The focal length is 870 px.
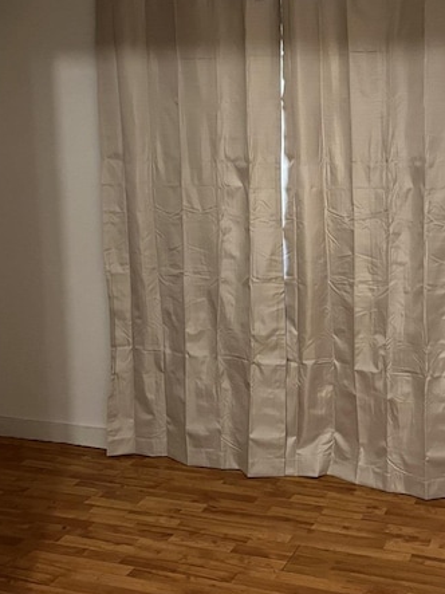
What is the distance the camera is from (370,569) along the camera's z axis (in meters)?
3.00

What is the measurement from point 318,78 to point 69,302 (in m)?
1.61

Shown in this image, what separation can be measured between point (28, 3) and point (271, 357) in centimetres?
193

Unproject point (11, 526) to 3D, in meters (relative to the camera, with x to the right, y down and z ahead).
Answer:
(-0.80, 0.87, 3.47)

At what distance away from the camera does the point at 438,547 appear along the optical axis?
310 cm

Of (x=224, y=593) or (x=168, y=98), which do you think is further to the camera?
(x=168, y=98)

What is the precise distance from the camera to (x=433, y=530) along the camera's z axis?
323cm

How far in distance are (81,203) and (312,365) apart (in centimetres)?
131

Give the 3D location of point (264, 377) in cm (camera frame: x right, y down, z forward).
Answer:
(18, 34, 370)

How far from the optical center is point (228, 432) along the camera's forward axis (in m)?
3.85

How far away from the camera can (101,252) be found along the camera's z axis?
13.3ft

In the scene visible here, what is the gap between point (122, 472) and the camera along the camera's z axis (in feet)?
12.8

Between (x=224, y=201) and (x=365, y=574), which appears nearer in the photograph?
(x=365, y=574)

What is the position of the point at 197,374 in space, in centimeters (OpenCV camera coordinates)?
(-10, 34, 383)

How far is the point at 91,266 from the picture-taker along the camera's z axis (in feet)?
13.4

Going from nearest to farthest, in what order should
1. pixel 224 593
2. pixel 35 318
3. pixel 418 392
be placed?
pixel 224 593, pixel 418 392, pixel 35 318

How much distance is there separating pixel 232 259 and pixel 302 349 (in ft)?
1.57

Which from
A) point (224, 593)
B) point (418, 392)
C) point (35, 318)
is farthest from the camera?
point (35, 318)

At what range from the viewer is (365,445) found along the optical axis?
3.59 metres

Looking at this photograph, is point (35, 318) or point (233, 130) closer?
point (233, 130)

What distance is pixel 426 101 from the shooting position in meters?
3.20

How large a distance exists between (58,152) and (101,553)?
1799 mm

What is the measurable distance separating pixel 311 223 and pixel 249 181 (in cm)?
31
